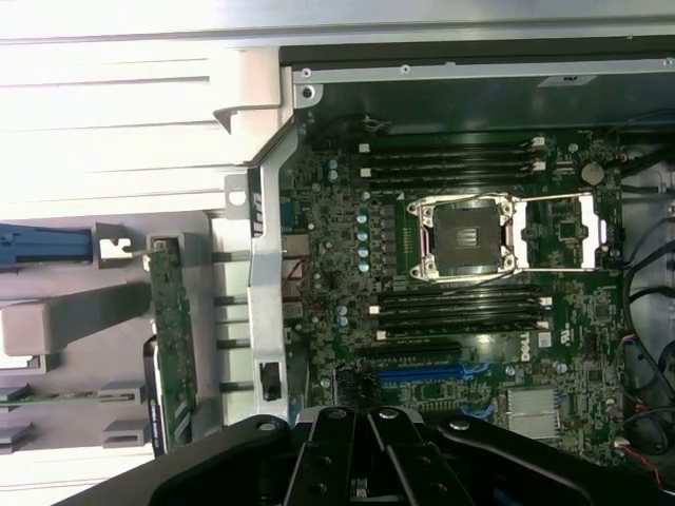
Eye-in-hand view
* **the point at (392, 231) z-depth:** 35.5 centimeters
* **estimated depth of the point at (243, 324):** 37.8 centimeters
* **farther from viewpoint the point at (350, 311) vs the point at (432, 473):** the point at (350, 311)
* **point-to-point distance the point at (350, 311)–the point at (392, 231):** 7.8 centimeters
* **the point at (421, 271) depth value:** 36.0 centimeters
